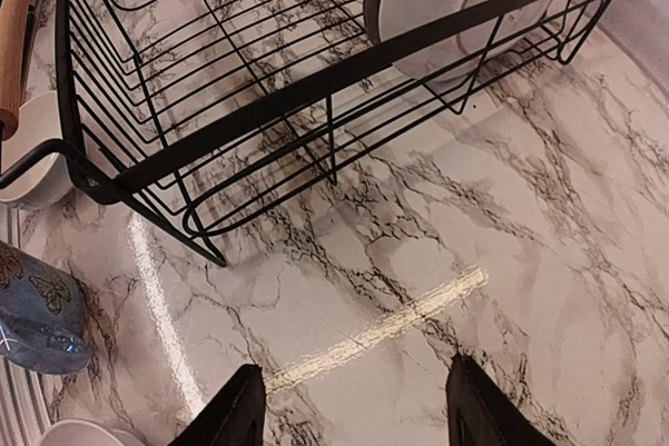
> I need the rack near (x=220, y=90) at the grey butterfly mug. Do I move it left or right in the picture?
Left
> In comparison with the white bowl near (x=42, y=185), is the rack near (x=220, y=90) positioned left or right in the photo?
Right
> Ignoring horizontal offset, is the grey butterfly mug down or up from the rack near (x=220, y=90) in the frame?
Down
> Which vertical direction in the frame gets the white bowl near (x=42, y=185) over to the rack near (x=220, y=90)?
Up
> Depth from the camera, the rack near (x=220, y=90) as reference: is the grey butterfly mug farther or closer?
Closer
